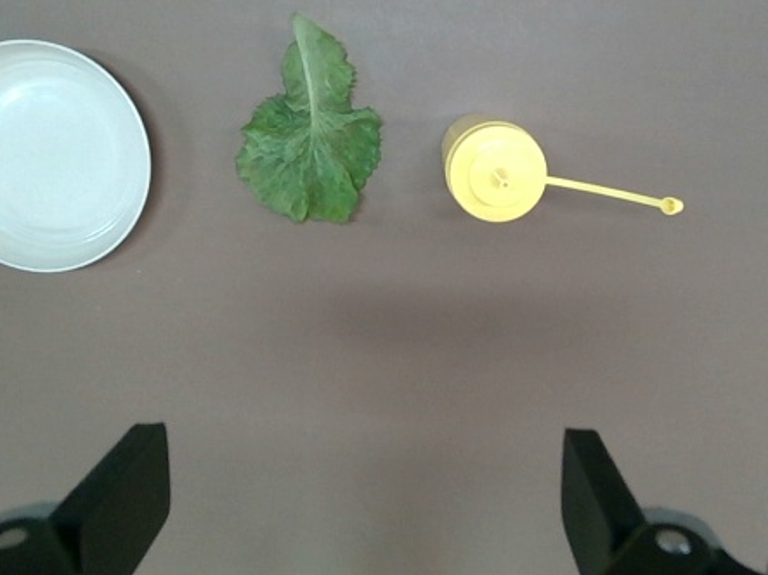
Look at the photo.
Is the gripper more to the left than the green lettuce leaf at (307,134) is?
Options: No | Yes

No

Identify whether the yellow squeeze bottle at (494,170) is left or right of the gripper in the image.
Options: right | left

right

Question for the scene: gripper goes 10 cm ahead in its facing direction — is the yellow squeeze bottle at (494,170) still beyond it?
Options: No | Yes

Yes

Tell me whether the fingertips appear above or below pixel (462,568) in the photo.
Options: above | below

above

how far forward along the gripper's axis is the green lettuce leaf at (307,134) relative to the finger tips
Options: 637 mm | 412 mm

412 mm

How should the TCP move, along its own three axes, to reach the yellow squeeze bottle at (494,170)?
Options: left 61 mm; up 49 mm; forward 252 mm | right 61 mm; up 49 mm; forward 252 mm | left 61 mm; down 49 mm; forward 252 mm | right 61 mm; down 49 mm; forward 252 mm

right 61 mm; up 49 mm; forward 252 mm

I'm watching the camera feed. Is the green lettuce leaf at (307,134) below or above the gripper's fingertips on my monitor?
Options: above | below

above

